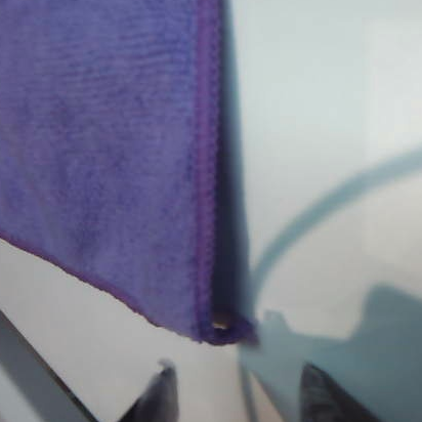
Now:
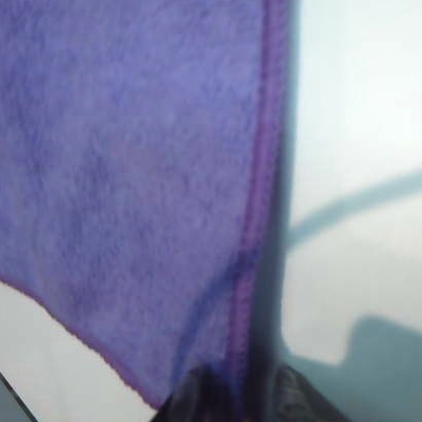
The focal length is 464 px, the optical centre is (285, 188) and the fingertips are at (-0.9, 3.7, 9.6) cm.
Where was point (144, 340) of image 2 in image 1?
[138, 266]
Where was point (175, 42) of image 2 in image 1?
out of view
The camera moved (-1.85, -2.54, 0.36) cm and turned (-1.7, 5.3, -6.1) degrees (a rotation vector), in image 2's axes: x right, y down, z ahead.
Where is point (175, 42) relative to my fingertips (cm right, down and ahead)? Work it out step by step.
Match in image 1: out of view, so can't triangulate
Estimated depth ~ 10.0 cm
Right of the camera = (x - centre x) * depth / focal length = (175 - 285) * 10.0 / 464 = -2.4 cm
Down from the camera = (y - centre y) * depth / focal length = (42 - 188) * 10.0 / 464 = -3.1 cm
Offset = (right, down, depth) - fingertips = (-2.4, -3.1, 10.0) - (-0.9, 3.7, 9.6) = (-1.5, -6.8, 0.4) cm
Between the fingers? no
